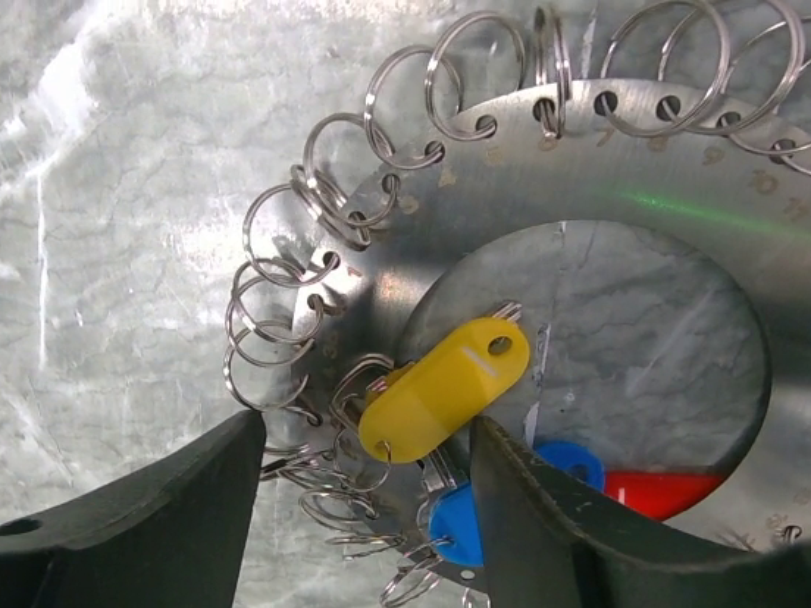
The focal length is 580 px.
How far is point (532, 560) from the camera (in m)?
0.09
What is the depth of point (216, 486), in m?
0.11
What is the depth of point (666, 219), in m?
0.12
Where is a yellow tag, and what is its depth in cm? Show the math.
Pixel: (482, 359)
Edges: (366, 450), (519, 329)
Size in the image = √((519 − 366)² + (450 − 329)²) = 195 px
Actual size ≈ 4.9 cm
Distance from the camera = focal length × actual size ÷ size in the image = 580 × 4.9 ÷ 195 = 14.6 cm
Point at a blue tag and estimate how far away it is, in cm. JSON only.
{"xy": [453, 520], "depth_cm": 15.7}
